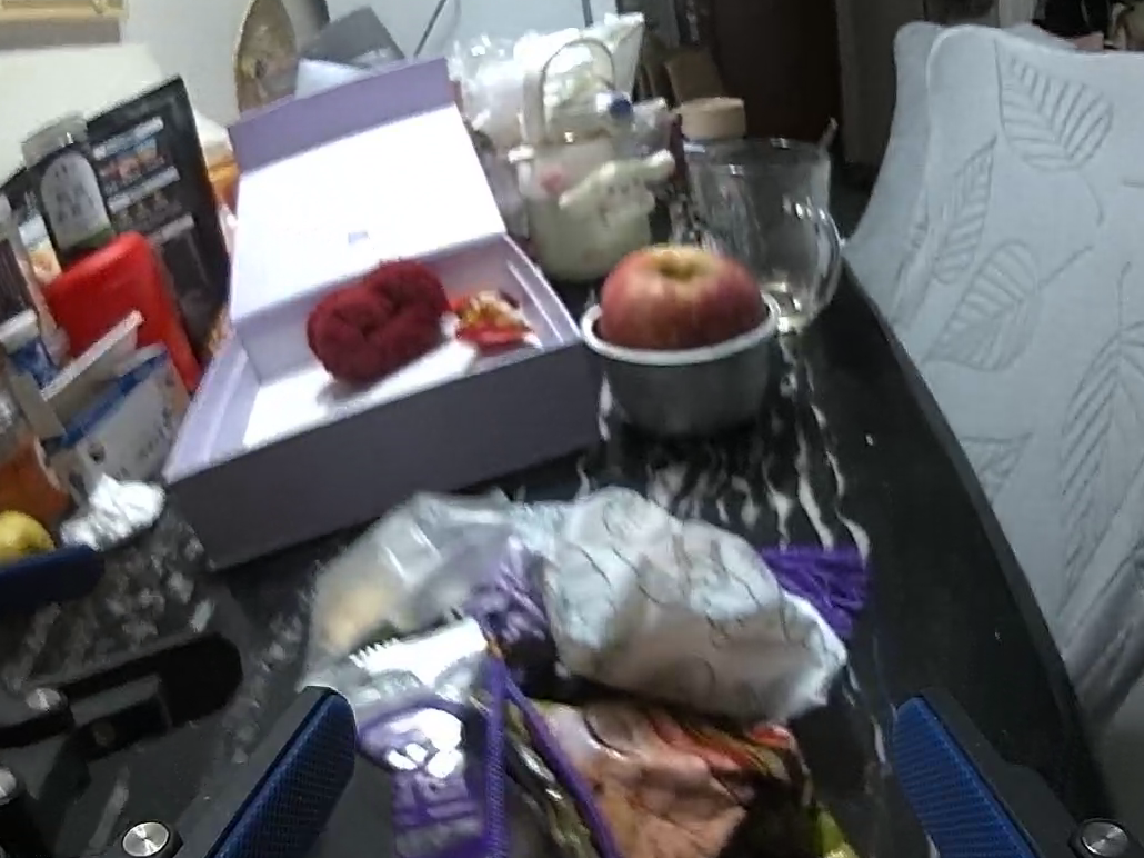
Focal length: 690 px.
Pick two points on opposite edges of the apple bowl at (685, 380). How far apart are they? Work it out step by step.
True size ≈ 8.1 cm
Edge pixels: (603, 374), (772, 363)
Size in pixels = sqrt((772 - 603)^2 + (374 - 363)^2) = 169 px
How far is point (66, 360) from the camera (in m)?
0.372
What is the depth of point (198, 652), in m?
0.118
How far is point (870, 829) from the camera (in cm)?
17.5
